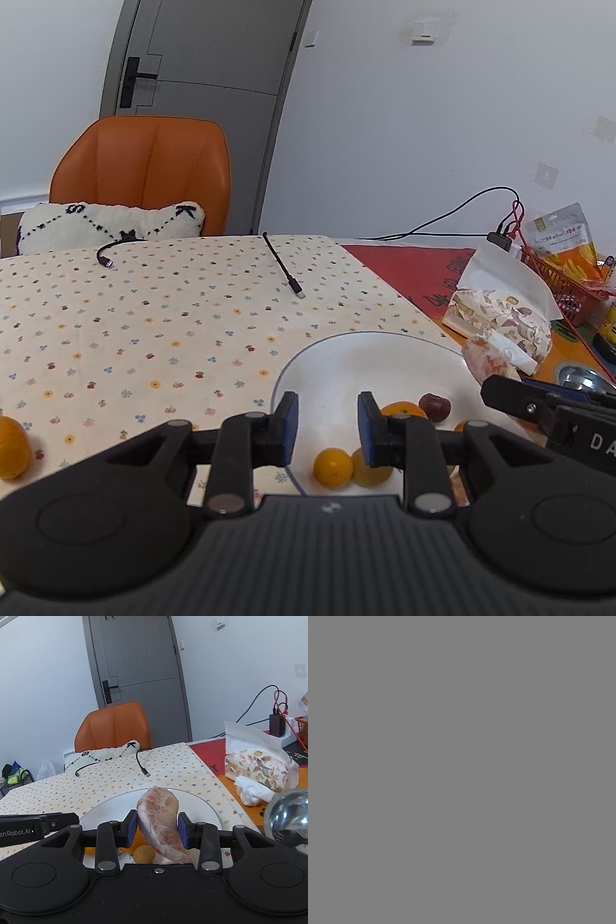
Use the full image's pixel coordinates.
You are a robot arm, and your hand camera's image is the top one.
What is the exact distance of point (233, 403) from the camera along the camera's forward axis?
25.0 cm

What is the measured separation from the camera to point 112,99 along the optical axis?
115.0 cm

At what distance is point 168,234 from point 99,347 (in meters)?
0.504

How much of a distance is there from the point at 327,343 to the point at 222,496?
0.702 feet

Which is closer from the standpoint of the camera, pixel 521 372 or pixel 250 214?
pixel 521 372

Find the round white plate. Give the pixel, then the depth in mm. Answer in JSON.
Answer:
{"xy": [358, 360], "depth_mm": 284}

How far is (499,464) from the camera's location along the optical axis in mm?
66

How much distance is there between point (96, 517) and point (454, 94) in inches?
43.88

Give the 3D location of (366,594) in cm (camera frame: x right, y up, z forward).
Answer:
(0.8, -4.1, 3.7)

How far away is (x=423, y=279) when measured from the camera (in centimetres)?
55.3

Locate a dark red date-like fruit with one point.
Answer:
(434, 407)

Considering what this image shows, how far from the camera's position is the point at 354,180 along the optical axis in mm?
1237

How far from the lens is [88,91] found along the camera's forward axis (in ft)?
3.518

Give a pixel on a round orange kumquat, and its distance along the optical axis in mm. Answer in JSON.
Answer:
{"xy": [333, 468], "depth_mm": 186}

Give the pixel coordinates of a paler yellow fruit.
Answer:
[370, 473]

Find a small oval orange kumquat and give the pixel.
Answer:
[3, 447]

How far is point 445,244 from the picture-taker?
927 millimetres

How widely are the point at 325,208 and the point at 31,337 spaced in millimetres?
1263

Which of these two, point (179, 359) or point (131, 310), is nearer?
point (179, 359)

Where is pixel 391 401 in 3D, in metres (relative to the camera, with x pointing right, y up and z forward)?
(0.067, -0.076, 0.273)

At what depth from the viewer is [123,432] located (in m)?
0.203

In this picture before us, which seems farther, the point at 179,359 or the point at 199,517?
the point at 179,359
